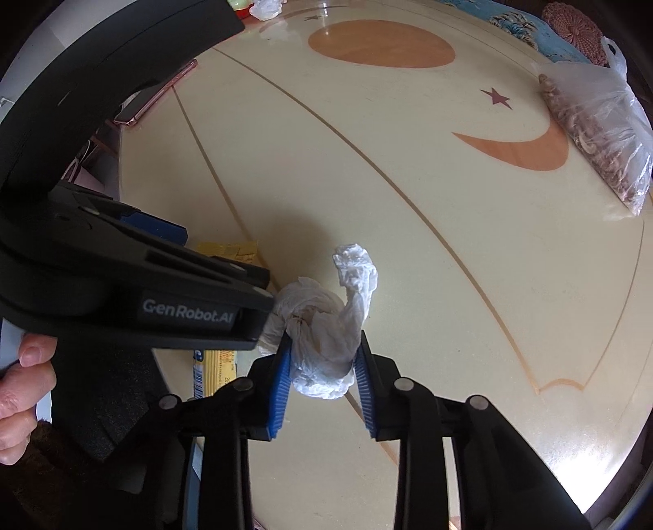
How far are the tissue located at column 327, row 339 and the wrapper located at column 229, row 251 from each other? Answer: 0.079 m
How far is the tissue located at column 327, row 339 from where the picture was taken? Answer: 0.103 m
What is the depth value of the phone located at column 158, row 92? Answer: 0.248 m
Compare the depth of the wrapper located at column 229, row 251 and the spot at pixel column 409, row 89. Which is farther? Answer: the spot at pixel column 409, row 89
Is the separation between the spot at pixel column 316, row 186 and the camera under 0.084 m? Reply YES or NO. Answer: NO
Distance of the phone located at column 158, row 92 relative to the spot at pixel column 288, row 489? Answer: 0.503 m
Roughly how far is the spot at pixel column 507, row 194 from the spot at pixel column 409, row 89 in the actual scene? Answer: 0.134 m
